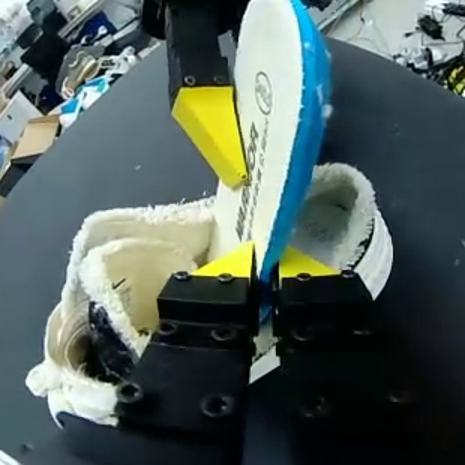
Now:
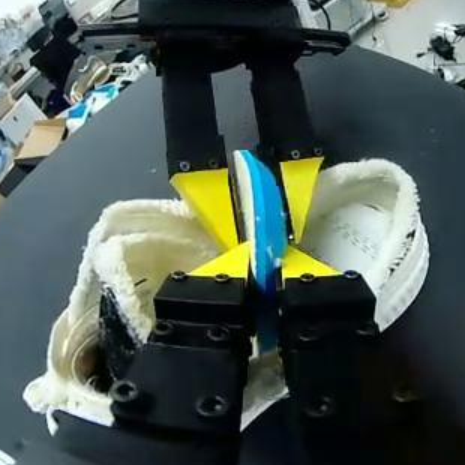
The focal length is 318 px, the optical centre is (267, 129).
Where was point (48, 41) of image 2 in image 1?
[38, 37]
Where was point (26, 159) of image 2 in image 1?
[22, 158]
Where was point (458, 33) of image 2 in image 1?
[446, 12]
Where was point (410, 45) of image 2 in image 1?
[398, 25]
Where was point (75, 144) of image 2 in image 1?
[69, 140]
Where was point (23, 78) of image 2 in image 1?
[15, 76]
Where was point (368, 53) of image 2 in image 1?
[344, 45]
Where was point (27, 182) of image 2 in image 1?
[25, 180]
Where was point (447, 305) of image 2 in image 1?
[402, 297]
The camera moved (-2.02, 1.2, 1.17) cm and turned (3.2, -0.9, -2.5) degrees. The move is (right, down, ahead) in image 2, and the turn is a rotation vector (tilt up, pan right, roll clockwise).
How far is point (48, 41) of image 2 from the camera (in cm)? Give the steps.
In image 1: (38, 37)
Lens distortion: too large to triangulate
Depth by eye ≈ 256.3 cm
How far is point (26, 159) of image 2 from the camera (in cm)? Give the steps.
In image 1: (22, 158)
Lens distortion: too large to triangulate
Depth by eye ≈ 102.4 cm
